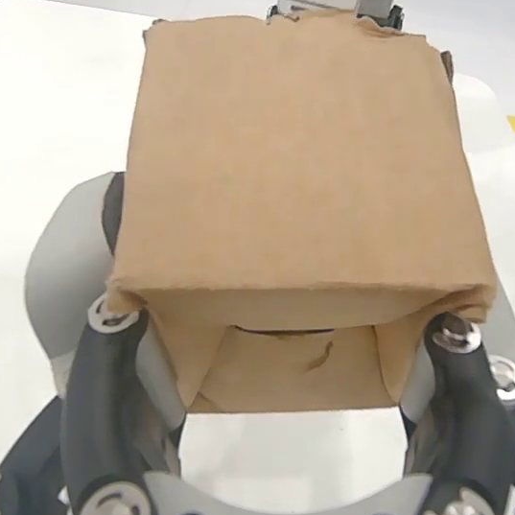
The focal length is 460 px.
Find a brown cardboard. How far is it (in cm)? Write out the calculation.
Position in the image: (303, 211)
Edges: (122, 217), (477, 205)
Size in pixels = √((477 - 122)² + (217 - 205)²) = 355 px
Actual size ≈ 7.1 cm
Depth = focal length × actual size / size in pixels = 460 × 7.1 / 355 = 9.2 cm
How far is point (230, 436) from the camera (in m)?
0.246
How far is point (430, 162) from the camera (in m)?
0.099
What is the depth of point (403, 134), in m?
0.103
